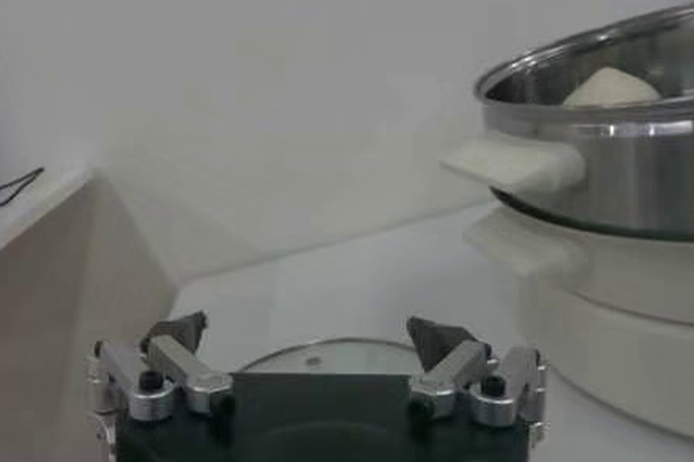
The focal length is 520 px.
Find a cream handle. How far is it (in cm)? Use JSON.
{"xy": [514, 164], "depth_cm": 30.7}
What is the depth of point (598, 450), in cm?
33.7
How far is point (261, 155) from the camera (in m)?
0.71
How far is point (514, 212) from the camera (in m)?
0.36
